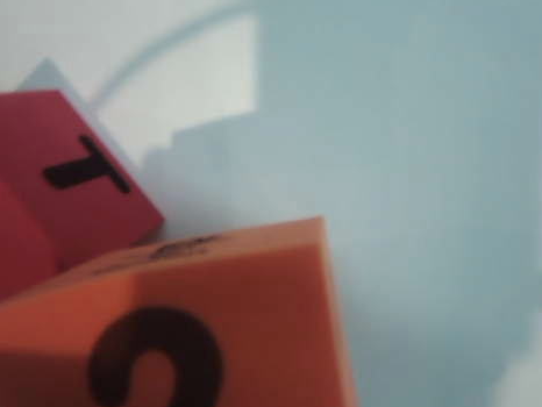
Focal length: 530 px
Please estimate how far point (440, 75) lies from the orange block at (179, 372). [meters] 0.106 m
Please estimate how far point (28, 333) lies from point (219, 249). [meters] 0.030 m
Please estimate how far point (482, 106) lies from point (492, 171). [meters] 0.018 m
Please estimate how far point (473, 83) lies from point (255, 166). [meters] 0.064 m
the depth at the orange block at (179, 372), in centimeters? 7.4 cm
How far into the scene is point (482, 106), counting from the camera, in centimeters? 14.2 cm
